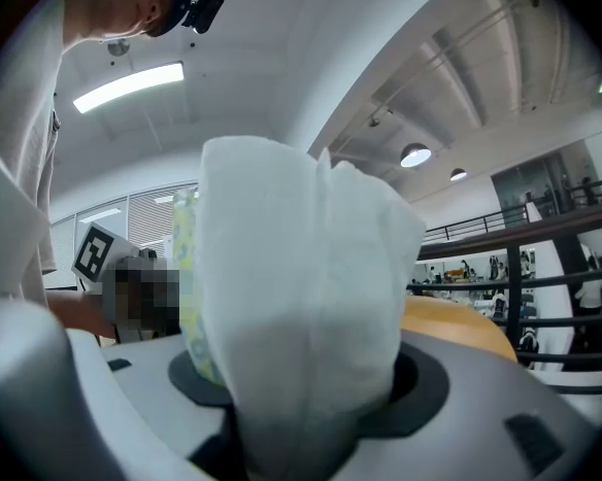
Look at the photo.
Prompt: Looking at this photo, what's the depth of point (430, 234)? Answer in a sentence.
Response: In this image, the depth of point (430, 234) is roughly 14.1 ft.

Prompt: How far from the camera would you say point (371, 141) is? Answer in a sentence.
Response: Point (371, 141) is at a depth of 10.3 ft.

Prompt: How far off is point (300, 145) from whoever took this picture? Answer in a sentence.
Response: The depth of point (300, 145) is 5.0 ft.

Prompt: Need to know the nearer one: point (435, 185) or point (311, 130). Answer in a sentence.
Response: Of point (435, 185) and point (311, 130), nearest the camera position is point (311, 130).

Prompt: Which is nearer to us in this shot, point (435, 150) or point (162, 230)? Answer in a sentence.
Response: In the comparison between point (435, 150) and point (162, 230), the closer to the camera is point (162, 230).

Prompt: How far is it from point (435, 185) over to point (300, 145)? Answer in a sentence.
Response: The straight-line distance between point (435, 185) and point (300, 145) is 15.6 ft.

